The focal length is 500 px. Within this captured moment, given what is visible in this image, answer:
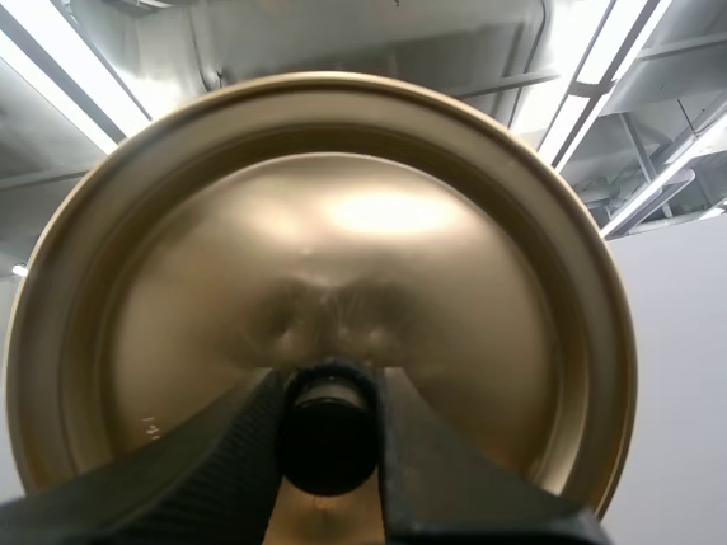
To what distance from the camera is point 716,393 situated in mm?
412

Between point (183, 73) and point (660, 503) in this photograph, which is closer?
point (660, 503)

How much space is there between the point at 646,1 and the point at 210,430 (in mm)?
2260

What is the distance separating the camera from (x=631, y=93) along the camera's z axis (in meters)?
2.826

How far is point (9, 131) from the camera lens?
2368 mm

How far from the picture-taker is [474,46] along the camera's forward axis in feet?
7.445

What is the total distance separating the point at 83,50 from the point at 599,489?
70.08 inches

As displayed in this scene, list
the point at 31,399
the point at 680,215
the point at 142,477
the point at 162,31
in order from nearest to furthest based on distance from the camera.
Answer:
the point at 142,477
the point at 31,399
the point at 162,31
the point at 680,215

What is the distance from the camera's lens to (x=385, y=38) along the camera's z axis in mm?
2131

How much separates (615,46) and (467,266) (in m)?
2.379

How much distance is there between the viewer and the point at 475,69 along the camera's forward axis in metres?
2.403

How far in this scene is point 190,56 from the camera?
6.776 feet

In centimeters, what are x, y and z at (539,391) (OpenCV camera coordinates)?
(5.6, 3.8, 15.5)

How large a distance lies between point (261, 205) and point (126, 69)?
89.93 inches

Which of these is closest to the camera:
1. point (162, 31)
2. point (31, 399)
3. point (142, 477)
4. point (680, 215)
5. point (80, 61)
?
point (142, 477)

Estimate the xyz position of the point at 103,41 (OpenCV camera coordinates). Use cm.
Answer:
(-102.5, -91.5, 196.2)

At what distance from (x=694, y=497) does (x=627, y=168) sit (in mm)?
5450

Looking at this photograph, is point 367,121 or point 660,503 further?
point 660,503

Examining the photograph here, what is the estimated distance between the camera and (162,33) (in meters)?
2.044

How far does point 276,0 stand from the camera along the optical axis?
1.918 metres

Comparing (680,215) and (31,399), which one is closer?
(31,399)

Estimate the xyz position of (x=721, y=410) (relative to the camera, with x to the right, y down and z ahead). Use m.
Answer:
(0.303, 0.118, 0.405)

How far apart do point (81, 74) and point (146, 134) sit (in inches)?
68.68
